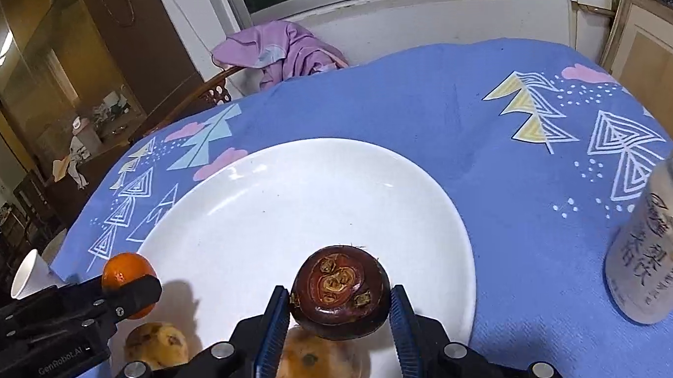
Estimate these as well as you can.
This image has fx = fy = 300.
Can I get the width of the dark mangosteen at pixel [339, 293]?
3.8 centimeters
